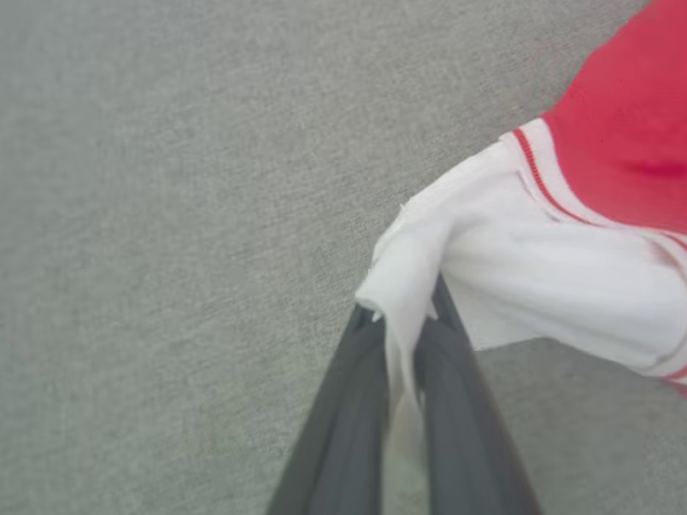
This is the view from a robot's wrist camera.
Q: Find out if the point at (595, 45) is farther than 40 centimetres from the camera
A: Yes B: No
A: B
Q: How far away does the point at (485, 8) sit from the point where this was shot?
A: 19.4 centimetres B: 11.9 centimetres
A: A
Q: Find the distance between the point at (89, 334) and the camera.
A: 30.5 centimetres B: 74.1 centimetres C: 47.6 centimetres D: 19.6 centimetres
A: D
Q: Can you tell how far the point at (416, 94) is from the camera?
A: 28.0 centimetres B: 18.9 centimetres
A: B
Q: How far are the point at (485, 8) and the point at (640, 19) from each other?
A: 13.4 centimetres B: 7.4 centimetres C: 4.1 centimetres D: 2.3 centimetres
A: B
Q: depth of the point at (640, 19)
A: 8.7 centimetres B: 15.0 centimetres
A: B
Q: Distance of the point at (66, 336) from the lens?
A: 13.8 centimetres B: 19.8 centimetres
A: B
